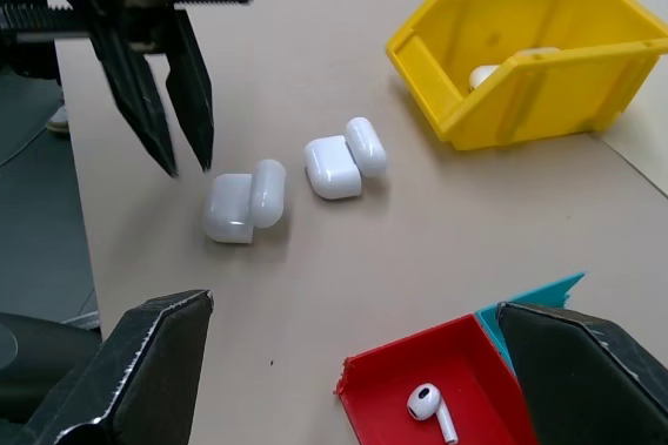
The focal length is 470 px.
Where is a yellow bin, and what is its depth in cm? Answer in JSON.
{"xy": [540, 71], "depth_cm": 29.7}
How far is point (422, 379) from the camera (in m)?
0.240
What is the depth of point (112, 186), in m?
0.305
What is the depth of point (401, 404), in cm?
23.2
